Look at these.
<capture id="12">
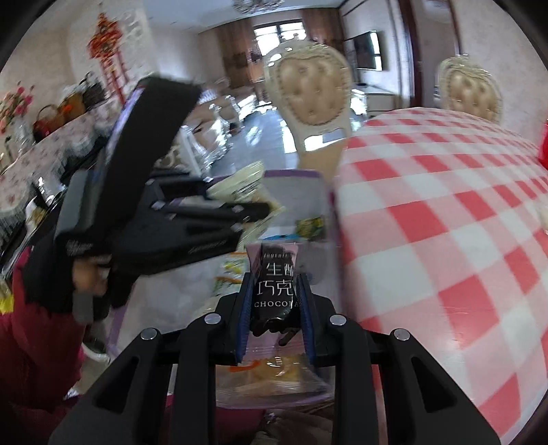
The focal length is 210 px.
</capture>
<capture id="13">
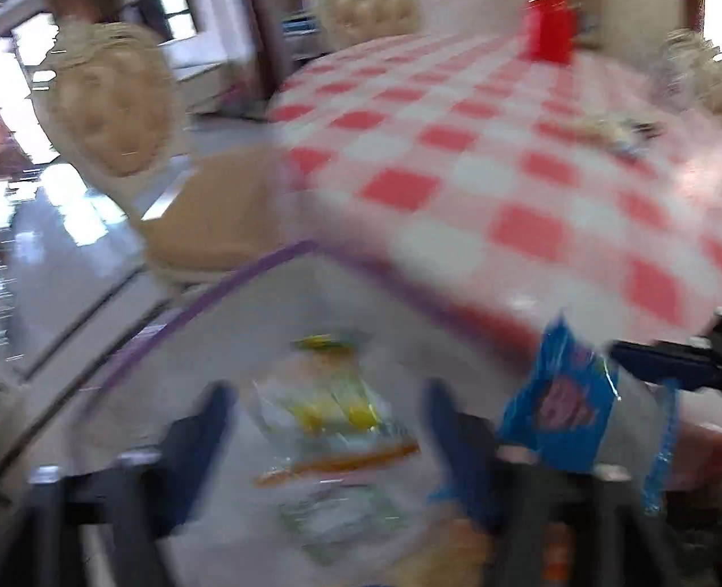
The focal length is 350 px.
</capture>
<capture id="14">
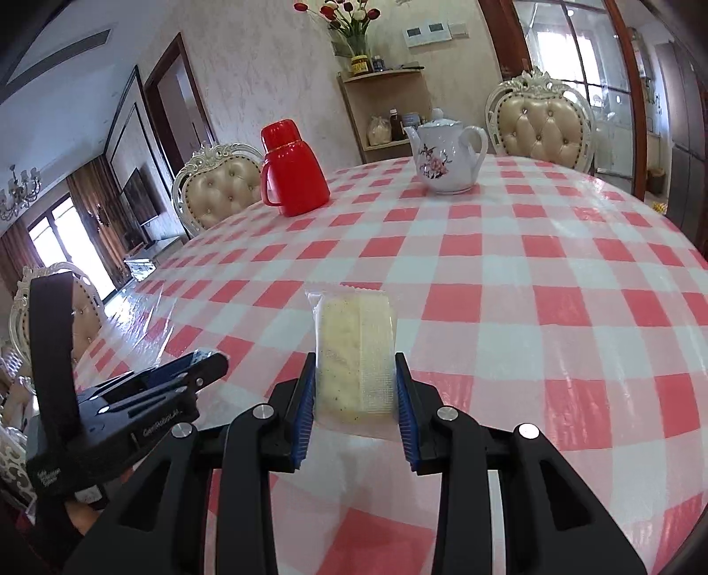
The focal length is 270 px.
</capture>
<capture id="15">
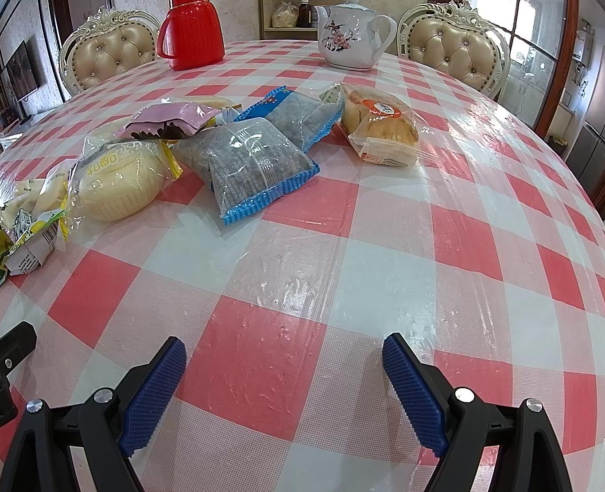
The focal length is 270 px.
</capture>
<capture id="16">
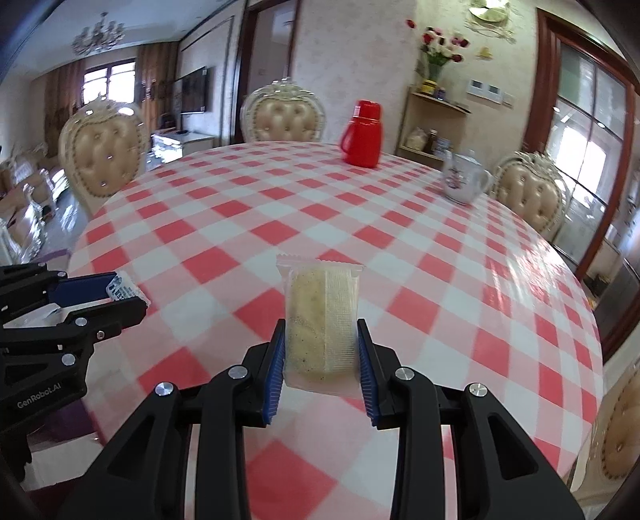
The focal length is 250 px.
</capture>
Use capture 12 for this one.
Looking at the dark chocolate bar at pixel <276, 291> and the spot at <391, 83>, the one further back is the spot at <391, 83>.
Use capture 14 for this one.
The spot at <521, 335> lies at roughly 0.193 m from the camera.
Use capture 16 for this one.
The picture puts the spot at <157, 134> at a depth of 3.218 m.
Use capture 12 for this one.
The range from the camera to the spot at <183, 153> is 1.603 m.
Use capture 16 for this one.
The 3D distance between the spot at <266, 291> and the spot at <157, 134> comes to 4.764 m.
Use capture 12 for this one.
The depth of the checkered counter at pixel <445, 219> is 0.179 m.
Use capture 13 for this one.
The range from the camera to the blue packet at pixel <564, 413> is 0.096 m.
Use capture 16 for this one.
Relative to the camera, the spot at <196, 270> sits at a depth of 0.265 m.
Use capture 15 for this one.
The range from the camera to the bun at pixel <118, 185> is 0.144 m.
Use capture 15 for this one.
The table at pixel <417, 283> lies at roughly 0.140 m from the camera.
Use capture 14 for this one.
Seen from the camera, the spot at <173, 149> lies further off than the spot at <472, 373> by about 1.717 m.
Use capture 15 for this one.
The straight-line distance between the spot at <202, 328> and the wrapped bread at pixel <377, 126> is 0.178 m.
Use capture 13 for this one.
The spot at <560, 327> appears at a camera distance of 0.113 m.
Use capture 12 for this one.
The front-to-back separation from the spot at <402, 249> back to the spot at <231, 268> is 0.159 m.
